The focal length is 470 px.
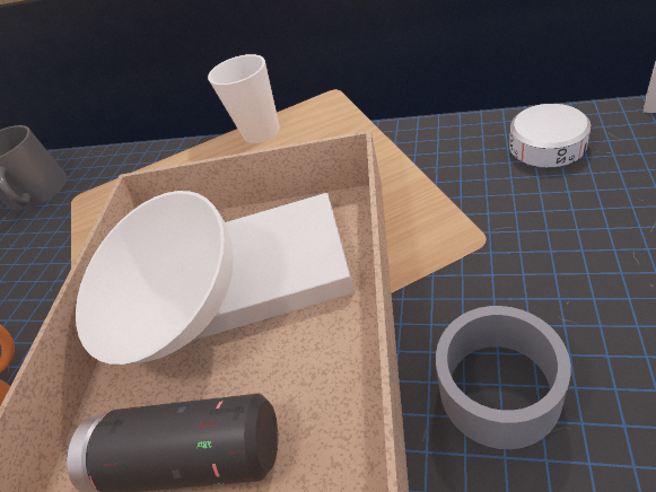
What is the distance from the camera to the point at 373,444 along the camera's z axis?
36.2 cm

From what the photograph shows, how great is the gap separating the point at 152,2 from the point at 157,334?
2.422 feet

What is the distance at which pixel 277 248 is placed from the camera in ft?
1.619

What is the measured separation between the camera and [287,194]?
23.00 inches

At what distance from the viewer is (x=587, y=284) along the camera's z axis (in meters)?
0.411

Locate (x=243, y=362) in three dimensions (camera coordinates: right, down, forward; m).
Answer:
(-0.077, 0.107, 0.441)

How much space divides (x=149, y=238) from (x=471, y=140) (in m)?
0.393

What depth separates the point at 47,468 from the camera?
0.409m

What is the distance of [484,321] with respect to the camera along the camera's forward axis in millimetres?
366

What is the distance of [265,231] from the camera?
516 millimetres

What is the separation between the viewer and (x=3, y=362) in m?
0.478

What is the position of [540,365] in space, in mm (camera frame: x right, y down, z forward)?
(169, 95, 368)

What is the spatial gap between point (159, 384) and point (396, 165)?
1.178 feet
